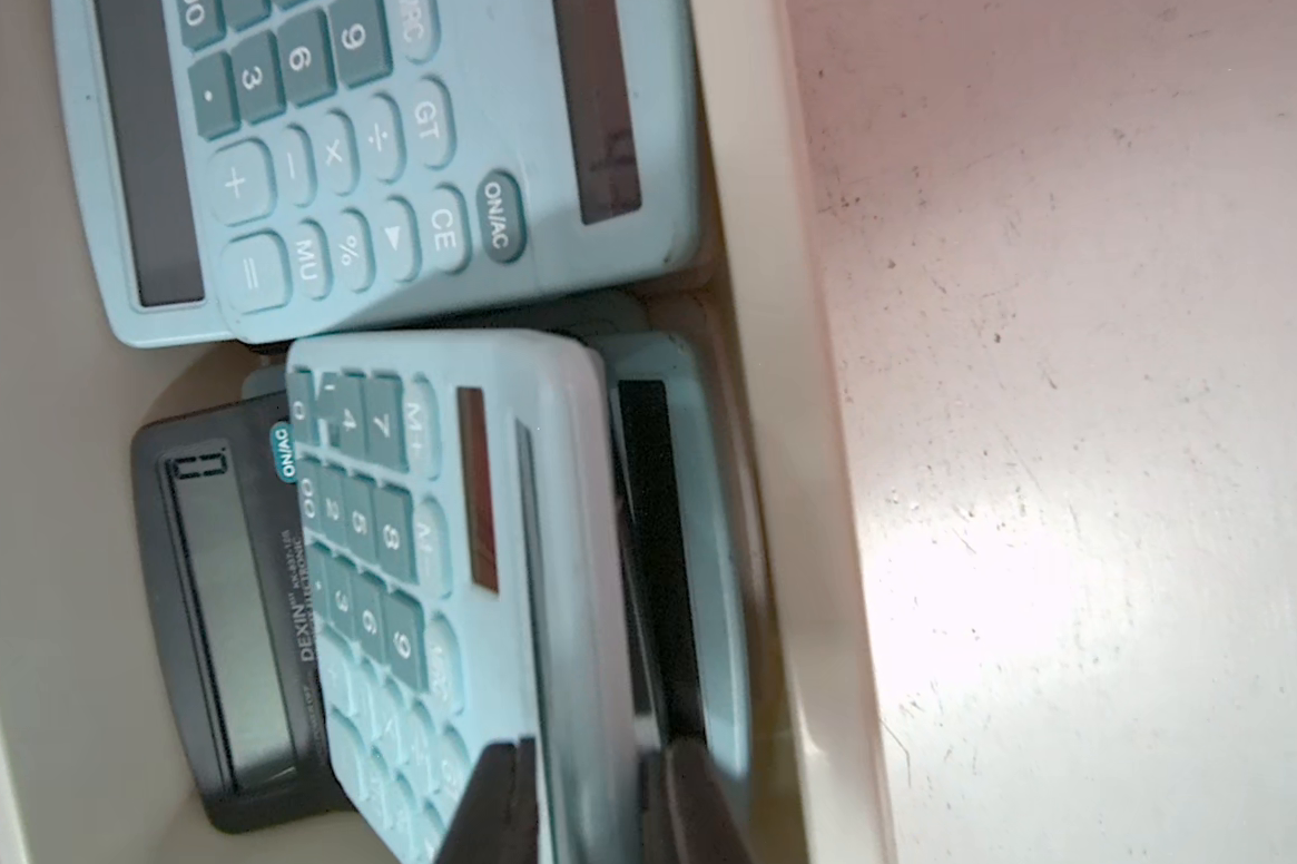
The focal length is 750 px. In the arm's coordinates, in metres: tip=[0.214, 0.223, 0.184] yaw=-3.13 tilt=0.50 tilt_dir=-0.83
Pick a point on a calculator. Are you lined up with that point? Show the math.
Calculator: at (431, 48)
Going straight down, the gripper lands at: (611, 787)
Error right in the picture ≈ -0.063 m
Error up in the picture ≈ 0.106 m
Picture right, in the arm's axes = (cos(yaw), sin(yaw)) = (cos(-3.13), sin(-3.13)) = (-1.000, -0.012)
Picture up, in the arm's axes = (-sin(yaw), cos(yaw)) = (0.012, -1.000)
Move = error right · picture right + error up · picture up = -0.063 · (-1.000, -0.012) + 0.106 · (0.012, -1.000) = (0.064, -0.105) m
Goal = tip + move = (0.214, 0.223) + (0.064, -0.105) = (0.278, 0.118) m
Distance to move = √(0.064² + (-0.105)²) = 0.123 m
Lined up (within 0.02 m)? 0.123 ≥ 0.02, so no
